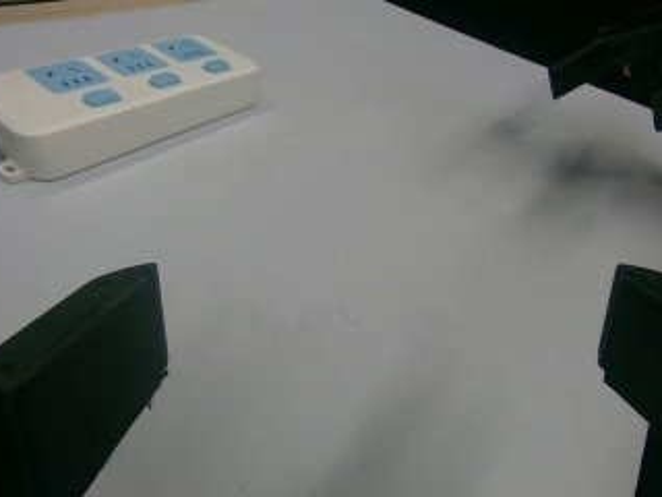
Q: For this image, determine the depth of point (381, 322). [inches] Answer in a sentence.
A: The distance from the camera to point (381, 322) comes out to 8 inches.
Q: For this photo, is point (480, 179) or point (576, 102) closer to the camera? Answer in a sentence.
A: For point (480, 179) versus point (576, 102), closer to the camera is point (480, 179).
Q: depth of point (127, 388)
[inches] Tell me briefly.
A: The distance from the camera to point (127, 388) is 3 inches.
Q: Find the distance between point (34, 361) and the camera. [inches] Tell me briefly.
A: Looking through the camera, point (34, 361) is about 2 inches away.
Q: If I'm looking through this camera, how far away is point (9, 299) in inches? Answer in a sentence.
A: Seen from the camera, point (9, 299) lies at a depth of 7 inches.
